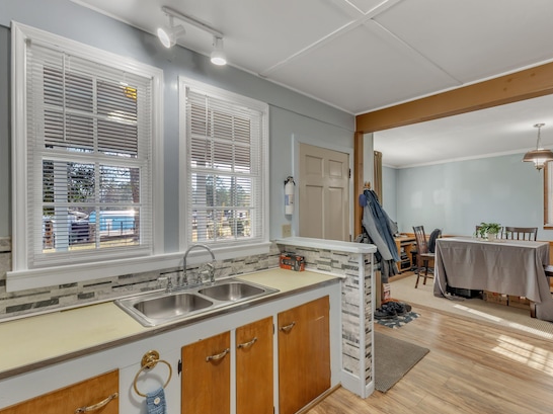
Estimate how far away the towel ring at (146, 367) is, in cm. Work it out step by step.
Endpoints: (146, 352), (146, 396)
True size ≈ 19.0 cm
Size in the image = 396 − 352 = 44 px
Focal length ≈ 290 px
Distance = focal length × true size / size in the image = 290 × 19.0 / 44 = 125.2 cm
